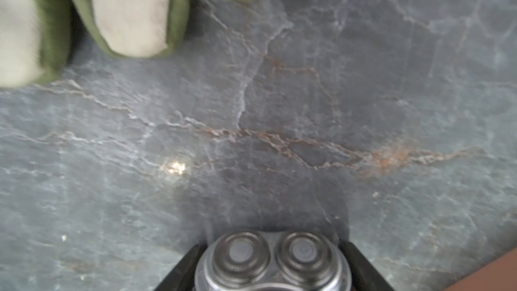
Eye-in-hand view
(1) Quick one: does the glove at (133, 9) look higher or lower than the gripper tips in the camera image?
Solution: higher
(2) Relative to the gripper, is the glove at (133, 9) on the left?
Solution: yes
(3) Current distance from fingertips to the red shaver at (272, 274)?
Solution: roughly 2.7 centimeters
